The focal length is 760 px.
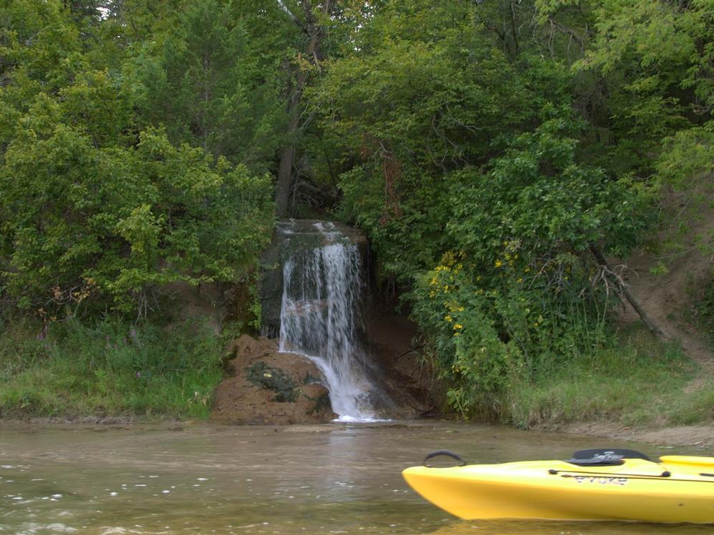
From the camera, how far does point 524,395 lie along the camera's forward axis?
1201 cm

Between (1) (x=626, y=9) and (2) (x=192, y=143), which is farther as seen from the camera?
(2) (x=192, y=143)

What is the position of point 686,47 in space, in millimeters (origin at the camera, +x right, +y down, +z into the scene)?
(6055, -4055, 13898)

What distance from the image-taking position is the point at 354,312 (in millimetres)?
16875

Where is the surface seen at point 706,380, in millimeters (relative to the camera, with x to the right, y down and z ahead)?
(5639, 1826, 12195)

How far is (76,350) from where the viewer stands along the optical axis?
602 inches

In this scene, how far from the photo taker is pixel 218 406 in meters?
13.9

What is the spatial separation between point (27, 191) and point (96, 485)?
9.30 meters

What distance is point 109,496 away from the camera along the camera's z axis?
683 centimetres

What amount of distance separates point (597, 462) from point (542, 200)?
28.1ft

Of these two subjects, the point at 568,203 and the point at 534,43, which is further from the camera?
the point at 534,43

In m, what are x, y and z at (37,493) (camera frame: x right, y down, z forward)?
(-2.92, 2.07, 6.91)

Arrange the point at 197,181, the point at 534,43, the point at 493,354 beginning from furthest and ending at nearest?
the point at 534,43 > the point at 197,181 > the point at 493,354

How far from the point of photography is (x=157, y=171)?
15.5 meters

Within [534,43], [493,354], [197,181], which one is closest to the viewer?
[493,354]

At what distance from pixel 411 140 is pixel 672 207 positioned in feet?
18.5

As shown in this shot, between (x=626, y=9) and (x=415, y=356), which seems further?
(x=415, y=356)

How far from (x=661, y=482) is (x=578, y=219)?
8215mm

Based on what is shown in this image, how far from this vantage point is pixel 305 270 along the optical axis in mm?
16658

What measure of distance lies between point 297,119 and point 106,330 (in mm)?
9350

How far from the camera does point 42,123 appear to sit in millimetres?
14853

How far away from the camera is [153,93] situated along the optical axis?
17288mm

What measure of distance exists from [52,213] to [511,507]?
1229cm
